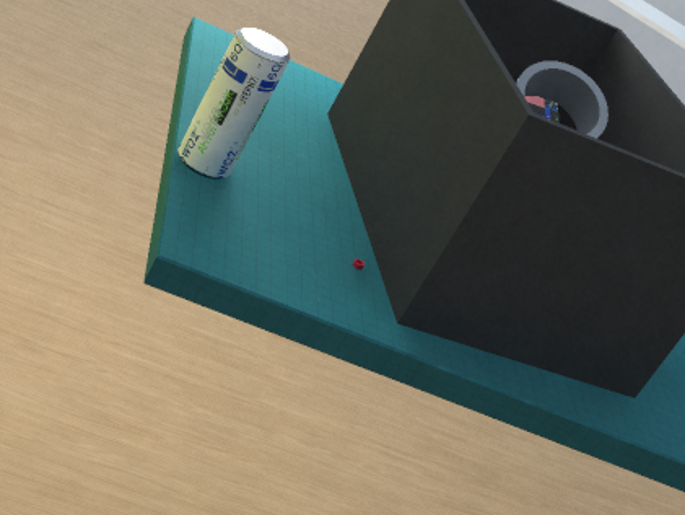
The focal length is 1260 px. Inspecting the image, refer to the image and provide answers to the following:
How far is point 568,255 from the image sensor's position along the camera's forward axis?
3.531 feet

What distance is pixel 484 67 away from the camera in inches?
42.61

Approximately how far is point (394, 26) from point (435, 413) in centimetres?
148.4

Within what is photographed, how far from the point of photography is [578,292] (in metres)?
1.102

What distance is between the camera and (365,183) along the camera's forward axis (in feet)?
4.068

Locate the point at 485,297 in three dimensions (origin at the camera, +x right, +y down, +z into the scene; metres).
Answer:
(0.124, 0.034, 1.088)

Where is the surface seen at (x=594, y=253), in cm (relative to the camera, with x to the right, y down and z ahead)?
(21.6, -0.4, 108.0)

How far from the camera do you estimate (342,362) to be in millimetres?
2643

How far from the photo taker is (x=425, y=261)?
1.074 metres

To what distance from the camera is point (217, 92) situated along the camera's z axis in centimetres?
109.9

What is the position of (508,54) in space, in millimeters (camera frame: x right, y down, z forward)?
(183, -223, 1380)

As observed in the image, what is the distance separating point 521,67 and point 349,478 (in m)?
1.143

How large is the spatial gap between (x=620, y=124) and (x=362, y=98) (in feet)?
0.902

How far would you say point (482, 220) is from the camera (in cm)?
104.0

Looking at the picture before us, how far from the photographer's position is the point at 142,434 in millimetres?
2158

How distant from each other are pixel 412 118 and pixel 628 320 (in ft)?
0.895
